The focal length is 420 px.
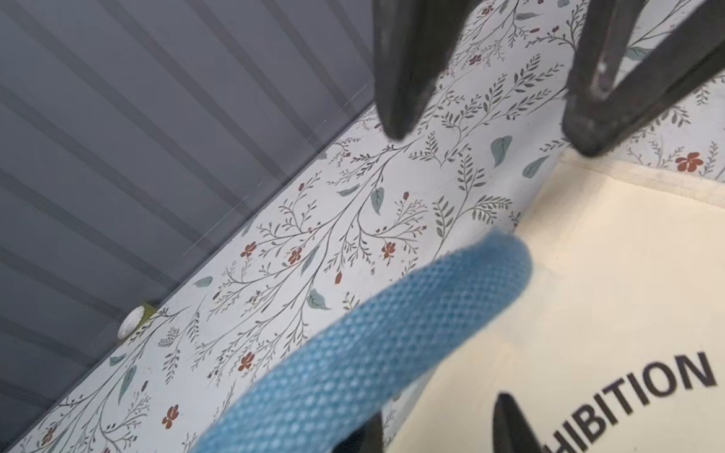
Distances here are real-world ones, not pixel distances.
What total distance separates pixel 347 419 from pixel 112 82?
1.463 feet

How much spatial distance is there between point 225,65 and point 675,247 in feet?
1.419

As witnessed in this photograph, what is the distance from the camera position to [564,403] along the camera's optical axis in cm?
19.4

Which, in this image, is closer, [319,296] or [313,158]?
[319,296]

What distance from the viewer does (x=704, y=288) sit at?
17.9cm

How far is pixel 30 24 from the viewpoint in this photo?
0.387m

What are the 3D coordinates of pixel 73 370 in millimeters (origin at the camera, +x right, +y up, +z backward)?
(-309, -142, -539)

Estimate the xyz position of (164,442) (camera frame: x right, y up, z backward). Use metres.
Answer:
(-0.145, -0.150, -0.366)

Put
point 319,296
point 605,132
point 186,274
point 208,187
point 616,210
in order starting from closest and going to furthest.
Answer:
point 605,132 < point 616,210 < point 319,296 < point 208,187 < point 186,274

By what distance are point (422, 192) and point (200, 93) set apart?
263 mm

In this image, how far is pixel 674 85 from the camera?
0.241ft

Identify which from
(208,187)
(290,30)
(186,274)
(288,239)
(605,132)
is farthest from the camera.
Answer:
(186,274)

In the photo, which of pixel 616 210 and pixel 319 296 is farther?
pixel 319 296

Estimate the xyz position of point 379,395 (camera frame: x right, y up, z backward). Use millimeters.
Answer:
(4, -29, -81)

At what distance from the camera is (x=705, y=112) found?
0.742 ft

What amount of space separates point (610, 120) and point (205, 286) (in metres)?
0.439

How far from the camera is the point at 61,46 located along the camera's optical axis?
0.401 meters

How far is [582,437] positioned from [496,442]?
128mm

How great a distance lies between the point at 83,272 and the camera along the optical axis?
1.628ft

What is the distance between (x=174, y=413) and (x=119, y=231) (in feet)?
0.669

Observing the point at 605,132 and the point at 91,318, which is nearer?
the point at 605,132

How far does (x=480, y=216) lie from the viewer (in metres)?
0.295

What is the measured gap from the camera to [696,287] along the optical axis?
0.181 metres
